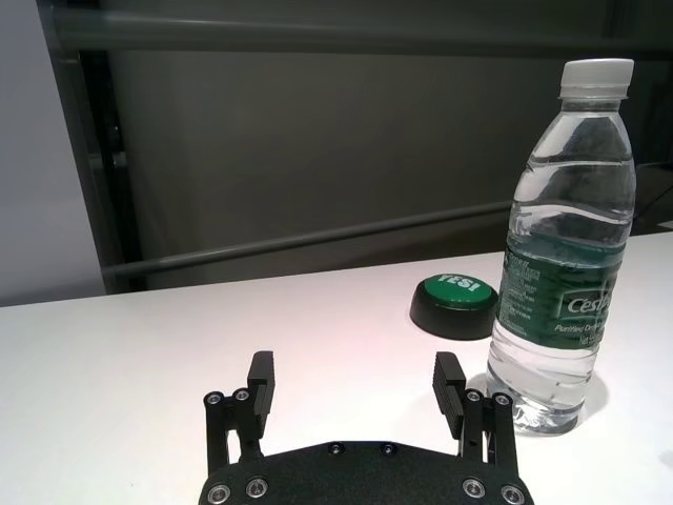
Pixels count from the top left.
What does the bottle at x=562, y=254 measure lengthwise? A rough figure will do. Write numbers in words. Answer: Twenty-three centimetres
What's the camera's distance to the bottle at x=562, y=254? A rough figure will do. Write numbers in words. Answer: Twenty-three centimetres
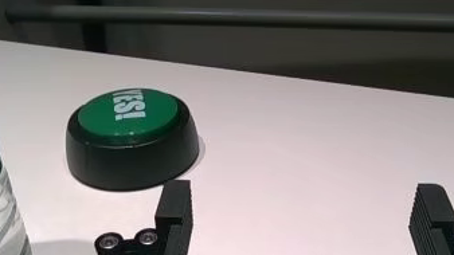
What's the camera's distance to the round green button at x=132, y=138? A rough figure will do. Write numbers in words. Answer: Thirty-two centimetres
